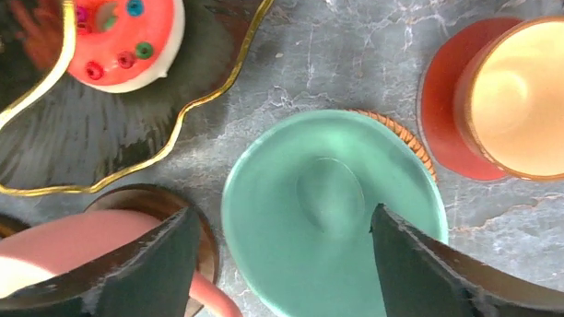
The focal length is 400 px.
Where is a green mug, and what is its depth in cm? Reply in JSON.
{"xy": [327, 165], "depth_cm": 21.5}
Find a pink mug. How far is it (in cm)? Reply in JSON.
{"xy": [42, 252], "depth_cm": 13.3}
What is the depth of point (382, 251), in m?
0.138
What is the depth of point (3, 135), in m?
0.206
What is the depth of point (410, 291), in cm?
10.7
